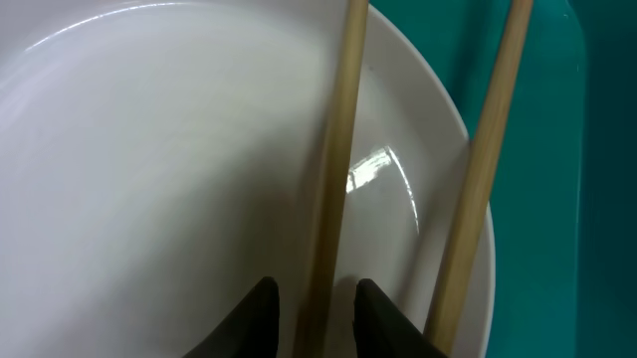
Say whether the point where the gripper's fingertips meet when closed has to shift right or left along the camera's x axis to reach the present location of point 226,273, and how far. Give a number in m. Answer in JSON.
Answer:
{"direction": "left", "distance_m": 0.029}

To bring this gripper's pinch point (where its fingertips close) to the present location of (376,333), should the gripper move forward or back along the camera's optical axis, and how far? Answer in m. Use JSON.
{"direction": "back", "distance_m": 0.027}

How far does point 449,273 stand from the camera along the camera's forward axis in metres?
0.09

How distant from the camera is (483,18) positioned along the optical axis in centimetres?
12.1

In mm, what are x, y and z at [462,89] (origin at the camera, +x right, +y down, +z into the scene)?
(54, -33, 118)

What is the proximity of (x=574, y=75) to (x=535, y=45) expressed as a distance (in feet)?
0.06

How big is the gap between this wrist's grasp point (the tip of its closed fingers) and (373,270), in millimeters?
21

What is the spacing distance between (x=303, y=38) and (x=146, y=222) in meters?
0.08

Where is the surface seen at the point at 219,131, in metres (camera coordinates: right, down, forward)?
(-0.033, -0.015, 0.109)

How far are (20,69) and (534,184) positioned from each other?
0.18 metres

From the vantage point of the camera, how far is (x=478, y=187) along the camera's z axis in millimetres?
92

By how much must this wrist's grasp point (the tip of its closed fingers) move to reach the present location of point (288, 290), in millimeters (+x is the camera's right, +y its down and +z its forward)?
(-9, 2, 10)

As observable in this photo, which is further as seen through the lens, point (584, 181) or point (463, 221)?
point (584, 181)

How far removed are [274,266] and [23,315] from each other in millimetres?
81

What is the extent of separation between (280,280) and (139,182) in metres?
0.06

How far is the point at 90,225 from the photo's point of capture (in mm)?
105

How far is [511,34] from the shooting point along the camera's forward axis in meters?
0.10

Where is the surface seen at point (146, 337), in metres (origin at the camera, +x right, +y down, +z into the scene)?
(-0.054, 0.051, 0.103)

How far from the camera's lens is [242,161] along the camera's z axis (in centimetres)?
10.9

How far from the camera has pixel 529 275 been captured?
11.3 centimetres

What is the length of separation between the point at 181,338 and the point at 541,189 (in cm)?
13.5

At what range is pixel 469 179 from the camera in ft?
0.31

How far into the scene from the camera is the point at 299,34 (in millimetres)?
111
